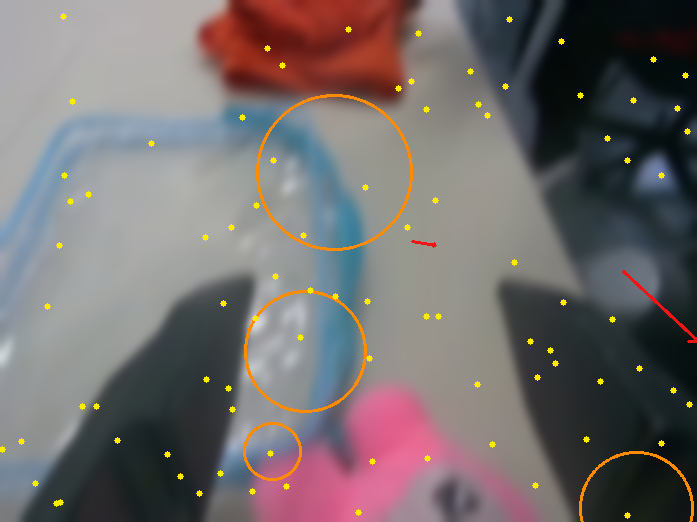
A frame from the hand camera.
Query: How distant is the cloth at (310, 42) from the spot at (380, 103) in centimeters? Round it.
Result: ~8 centimeters.
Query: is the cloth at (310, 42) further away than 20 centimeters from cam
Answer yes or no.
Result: Yes.
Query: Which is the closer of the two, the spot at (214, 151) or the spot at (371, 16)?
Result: The spot at (214, 151).
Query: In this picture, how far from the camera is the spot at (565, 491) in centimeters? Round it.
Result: ~7 centimeters.
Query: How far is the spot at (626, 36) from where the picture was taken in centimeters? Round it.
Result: ~87 centimeters.
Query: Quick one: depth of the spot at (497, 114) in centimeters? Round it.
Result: ~38 centimeters.
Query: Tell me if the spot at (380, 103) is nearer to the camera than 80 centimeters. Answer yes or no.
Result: Yes.
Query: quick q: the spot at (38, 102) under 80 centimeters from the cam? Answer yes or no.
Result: Yes.
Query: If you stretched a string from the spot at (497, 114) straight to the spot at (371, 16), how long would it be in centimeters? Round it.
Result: ~15 centimeters.
